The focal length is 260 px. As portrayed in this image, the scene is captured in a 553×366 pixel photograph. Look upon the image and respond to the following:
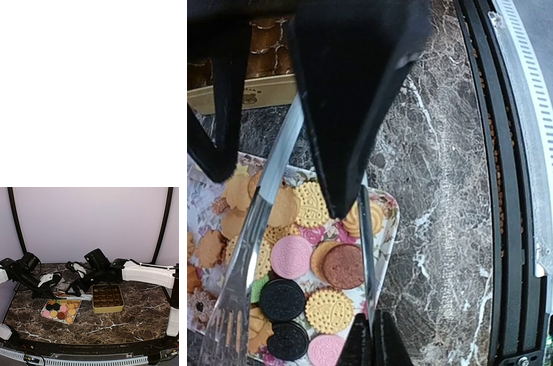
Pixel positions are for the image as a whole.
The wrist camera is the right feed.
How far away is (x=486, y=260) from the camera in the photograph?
26.2 cm

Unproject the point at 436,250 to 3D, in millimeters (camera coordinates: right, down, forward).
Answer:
(69, 71, 264)

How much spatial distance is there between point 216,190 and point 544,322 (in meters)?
0.42

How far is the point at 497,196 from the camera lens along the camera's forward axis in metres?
0.28

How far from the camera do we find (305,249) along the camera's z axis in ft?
0.81

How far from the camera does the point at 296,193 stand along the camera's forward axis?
259 millimetres

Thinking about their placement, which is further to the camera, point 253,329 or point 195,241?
point 195,241

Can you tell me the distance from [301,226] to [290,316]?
0.306 feet

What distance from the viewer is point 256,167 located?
272 mm

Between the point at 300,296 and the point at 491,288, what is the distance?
204 mm

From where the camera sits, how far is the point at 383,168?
0.923 feet

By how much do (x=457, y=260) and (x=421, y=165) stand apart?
111 millimetres

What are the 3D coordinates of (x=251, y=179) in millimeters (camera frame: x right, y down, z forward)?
(-125, -4, 257)

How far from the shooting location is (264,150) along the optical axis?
0.927 feet

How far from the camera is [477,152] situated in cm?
28.9

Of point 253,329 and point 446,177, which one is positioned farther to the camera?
point 446,177

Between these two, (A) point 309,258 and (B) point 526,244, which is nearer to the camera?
(A) point 309,258

